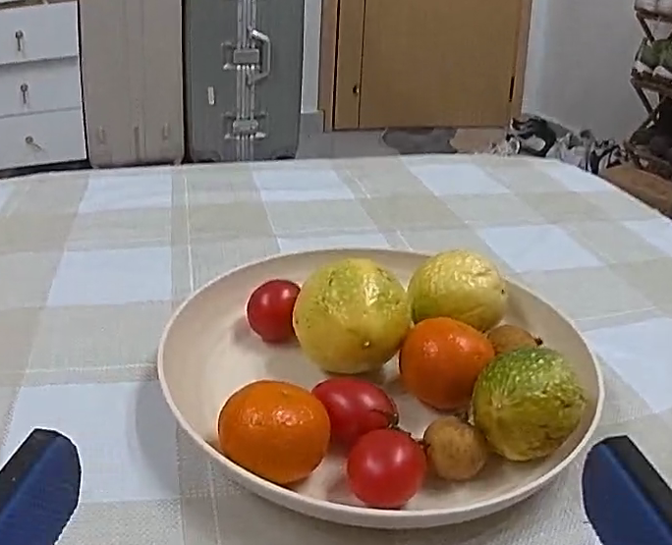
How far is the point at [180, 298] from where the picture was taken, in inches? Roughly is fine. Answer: 17 in
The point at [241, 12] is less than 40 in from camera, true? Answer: nope
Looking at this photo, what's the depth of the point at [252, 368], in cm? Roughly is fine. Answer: 35 cm
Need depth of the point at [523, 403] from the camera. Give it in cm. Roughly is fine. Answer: 26 cm
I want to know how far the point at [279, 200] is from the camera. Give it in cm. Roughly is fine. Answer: 61 cm
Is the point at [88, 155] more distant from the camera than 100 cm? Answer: yep
